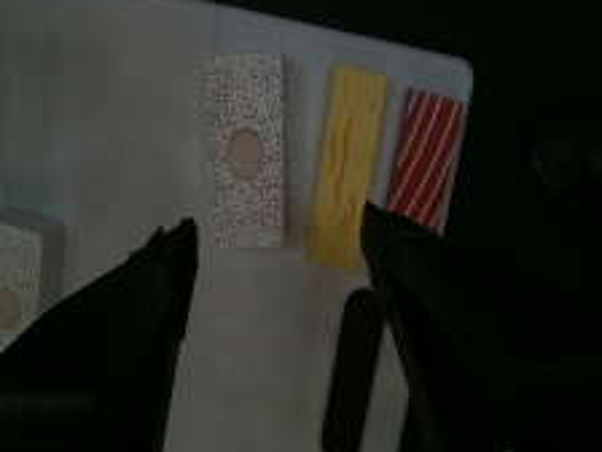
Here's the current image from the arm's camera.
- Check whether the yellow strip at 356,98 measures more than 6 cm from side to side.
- no
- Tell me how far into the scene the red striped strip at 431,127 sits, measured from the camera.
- 19.8 cm
